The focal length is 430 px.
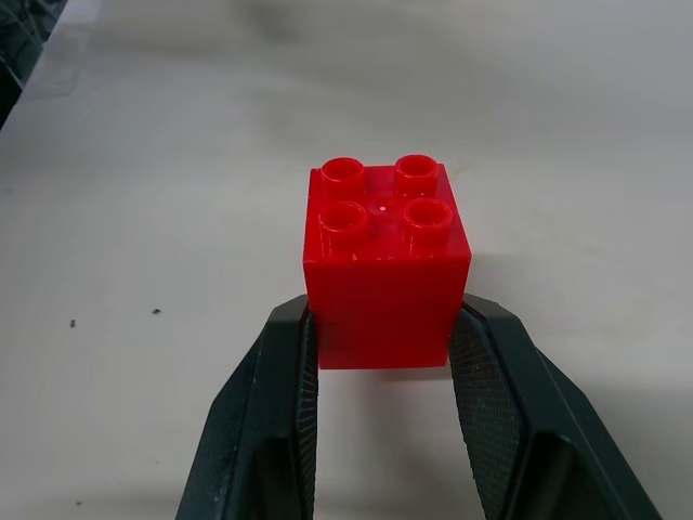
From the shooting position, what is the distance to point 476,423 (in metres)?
0.08

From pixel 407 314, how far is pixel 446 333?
0.036 ft

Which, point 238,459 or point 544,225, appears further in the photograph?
point 544,225

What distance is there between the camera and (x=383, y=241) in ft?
0.26

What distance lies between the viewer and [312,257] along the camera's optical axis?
7.9cm

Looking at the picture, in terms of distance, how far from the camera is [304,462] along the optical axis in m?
0.06

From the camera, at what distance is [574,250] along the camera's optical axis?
14.2cm

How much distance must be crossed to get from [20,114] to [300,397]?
23.9 cm

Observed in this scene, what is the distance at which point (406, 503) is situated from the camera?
0.09 meters

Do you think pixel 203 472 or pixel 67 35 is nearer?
pixel 203 472

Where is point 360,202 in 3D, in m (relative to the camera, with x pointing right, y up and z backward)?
(0.004, 0.012, -0.089)

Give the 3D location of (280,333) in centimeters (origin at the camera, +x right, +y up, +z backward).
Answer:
(-1.1, -1.3, -7.5)

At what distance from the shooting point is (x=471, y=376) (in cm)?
7.9

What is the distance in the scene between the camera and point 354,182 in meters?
0.09

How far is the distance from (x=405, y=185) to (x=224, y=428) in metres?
0.06

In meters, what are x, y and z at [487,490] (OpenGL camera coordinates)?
(0.025, -0.039, -0.071)

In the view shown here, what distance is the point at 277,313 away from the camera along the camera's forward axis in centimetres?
8.2

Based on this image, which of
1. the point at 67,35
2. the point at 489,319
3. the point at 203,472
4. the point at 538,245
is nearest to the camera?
the point at 203,472

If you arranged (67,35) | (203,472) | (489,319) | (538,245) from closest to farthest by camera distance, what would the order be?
1. (203,472)
2. (489,319)
3. (538,245)
4. (67,35)

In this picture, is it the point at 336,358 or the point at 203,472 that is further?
the point at 336,358

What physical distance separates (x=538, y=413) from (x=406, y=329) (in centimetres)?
3.3
